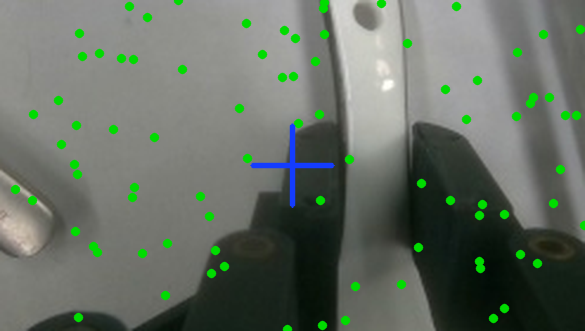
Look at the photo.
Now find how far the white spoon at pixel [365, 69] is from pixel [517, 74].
45 mm.

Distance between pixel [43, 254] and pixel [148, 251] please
21 mm.

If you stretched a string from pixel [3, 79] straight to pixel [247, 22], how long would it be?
51 mm.

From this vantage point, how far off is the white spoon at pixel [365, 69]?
87 mm.

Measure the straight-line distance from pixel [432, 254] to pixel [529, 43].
60 mm.

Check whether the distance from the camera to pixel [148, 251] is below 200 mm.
Yes.

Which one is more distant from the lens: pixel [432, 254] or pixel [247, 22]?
Pixel [247, 22].

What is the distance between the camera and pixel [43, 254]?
113 mm.

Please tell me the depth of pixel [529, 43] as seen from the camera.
110 mm.

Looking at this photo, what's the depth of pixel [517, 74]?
111 mm.

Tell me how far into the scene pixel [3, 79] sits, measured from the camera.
109 mm.

